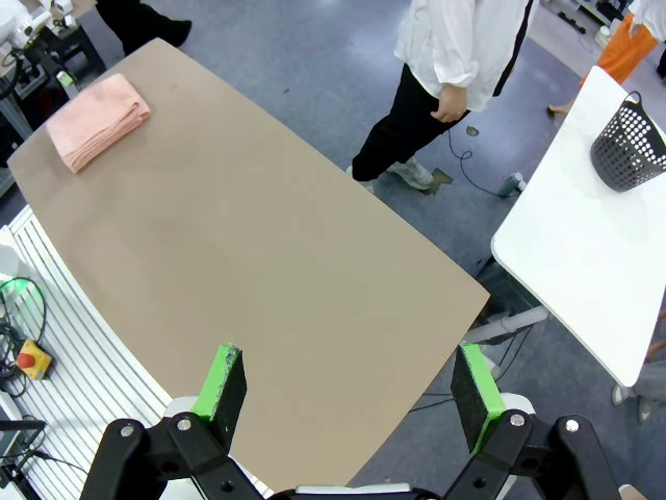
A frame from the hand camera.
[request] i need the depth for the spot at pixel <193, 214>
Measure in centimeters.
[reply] That's 77 cm.
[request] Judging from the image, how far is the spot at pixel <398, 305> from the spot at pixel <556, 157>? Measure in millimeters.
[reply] roughly 698 mm
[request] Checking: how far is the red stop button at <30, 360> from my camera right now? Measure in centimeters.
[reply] That's 67 cm.
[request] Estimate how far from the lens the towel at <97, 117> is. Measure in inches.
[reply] I'd estimate 31 in.
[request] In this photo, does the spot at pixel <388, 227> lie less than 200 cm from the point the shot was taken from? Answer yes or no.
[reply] yes
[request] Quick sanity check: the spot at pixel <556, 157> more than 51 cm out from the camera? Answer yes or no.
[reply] yes
